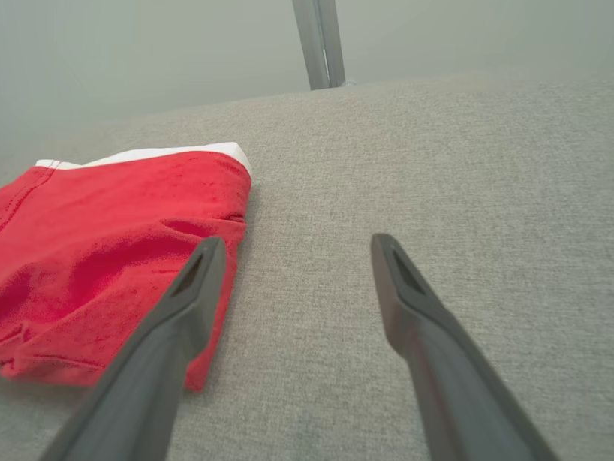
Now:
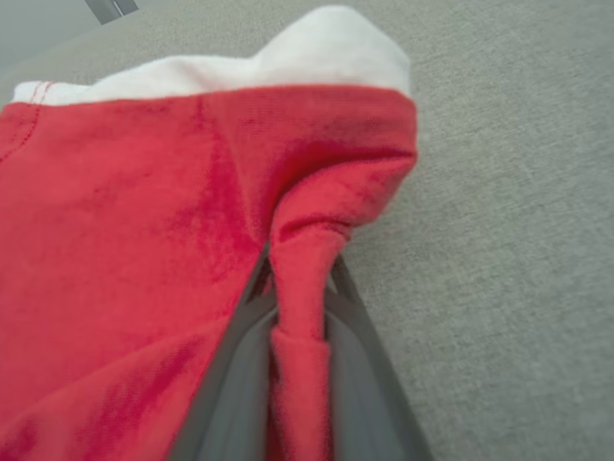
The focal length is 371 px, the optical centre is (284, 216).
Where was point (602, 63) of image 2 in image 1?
out of view
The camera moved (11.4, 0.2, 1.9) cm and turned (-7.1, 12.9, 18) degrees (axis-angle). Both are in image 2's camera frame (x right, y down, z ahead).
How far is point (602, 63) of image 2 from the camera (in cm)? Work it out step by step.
Same point in image 1: out of view, so can't triangulate
Depth by eye ~ 14.8 cm
